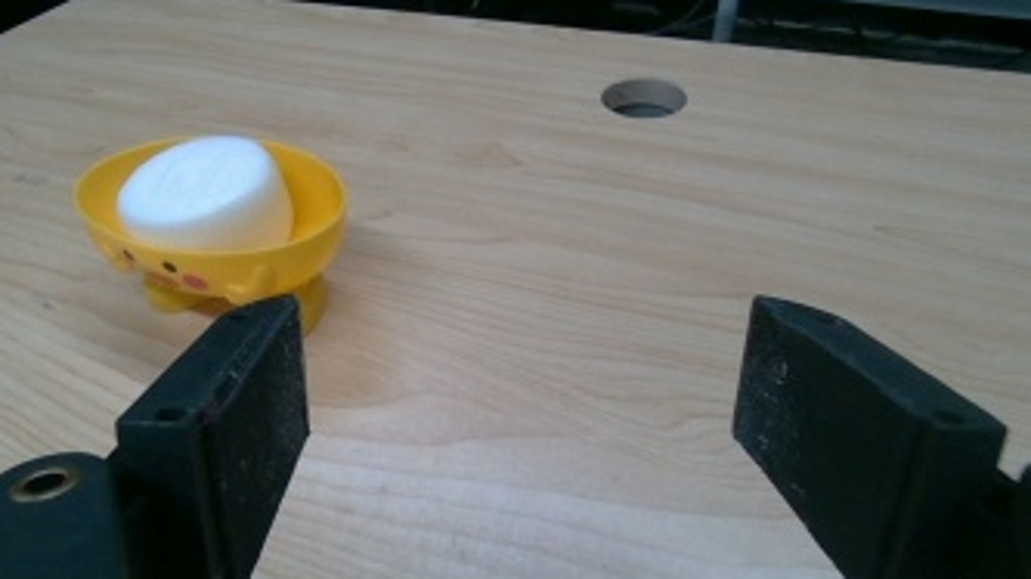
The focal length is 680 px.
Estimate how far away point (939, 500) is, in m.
0.068
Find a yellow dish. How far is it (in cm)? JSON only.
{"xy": [246, 277], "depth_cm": 24.9}
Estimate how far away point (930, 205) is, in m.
0.311
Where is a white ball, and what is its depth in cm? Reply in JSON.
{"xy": [205, 196], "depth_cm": 25.5}
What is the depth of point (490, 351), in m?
0.270
